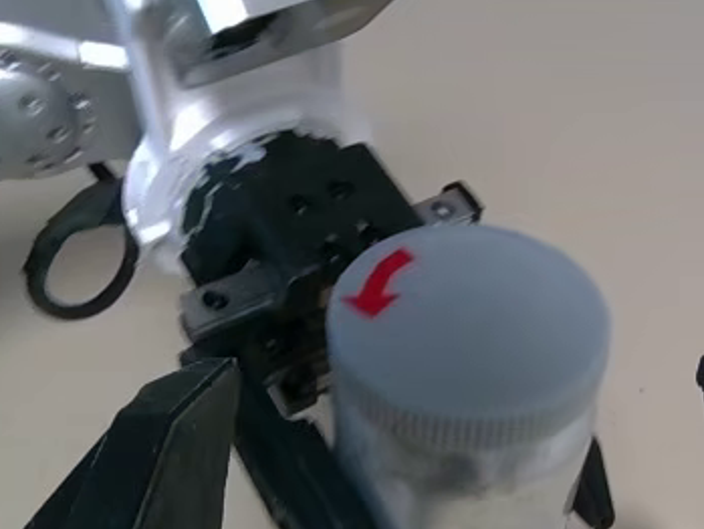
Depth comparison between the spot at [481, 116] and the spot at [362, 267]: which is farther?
I'd go with the spot at [481, 116].
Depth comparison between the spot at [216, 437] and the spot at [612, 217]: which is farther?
I'd go with the spot at [612, 217].
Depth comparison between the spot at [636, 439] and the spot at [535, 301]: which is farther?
I'd go with the spot at [636, 439].
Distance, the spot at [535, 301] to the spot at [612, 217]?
Looks like 0.350m.
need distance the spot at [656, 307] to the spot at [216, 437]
0.352m or so.
